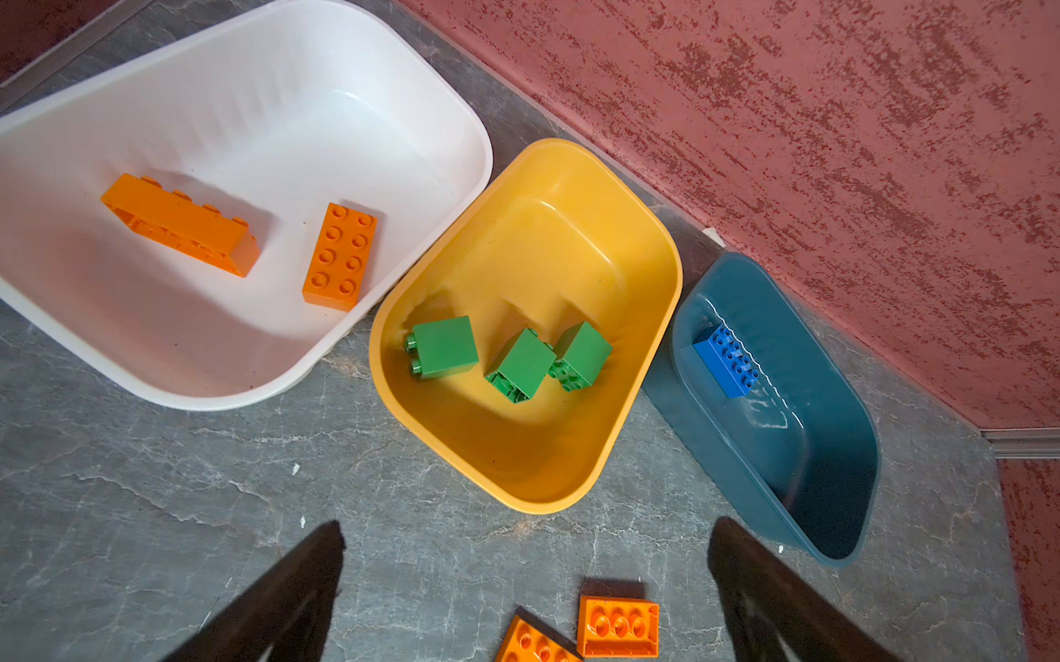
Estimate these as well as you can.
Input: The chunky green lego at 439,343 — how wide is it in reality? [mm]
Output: 41 mm
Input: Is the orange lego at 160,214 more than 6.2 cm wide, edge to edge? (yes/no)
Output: no
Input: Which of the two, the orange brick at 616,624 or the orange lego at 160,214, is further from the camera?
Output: the orange brick
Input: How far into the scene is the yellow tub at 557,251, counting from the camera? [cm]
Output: 34.3 cm
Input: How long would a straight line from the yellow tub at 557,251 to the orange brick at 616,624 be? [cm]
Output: 27.8 cm
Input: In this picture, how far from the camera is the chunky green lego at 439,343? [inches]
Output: 9.7 in
